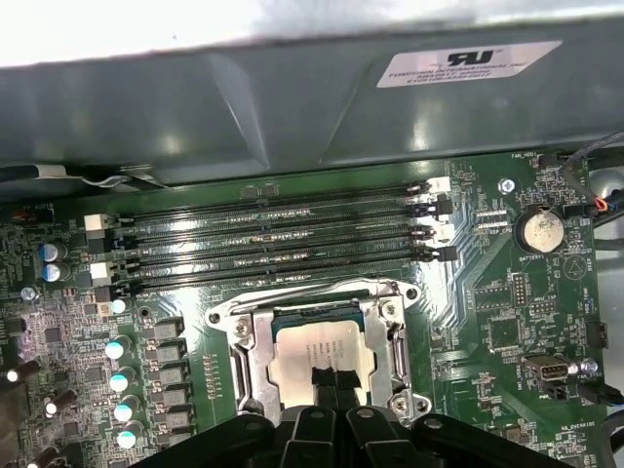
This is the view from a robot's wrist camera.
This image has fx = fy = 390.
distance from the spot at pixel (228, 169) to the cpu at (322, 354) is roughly 0.094 meters
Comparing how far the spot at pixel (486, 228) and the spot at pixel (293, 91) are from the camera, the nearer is the spot at pixel (293, 91).
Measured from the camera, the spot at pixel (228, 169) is 0.170 meters away.
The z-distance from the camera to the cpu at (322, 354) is 0.179 meters.
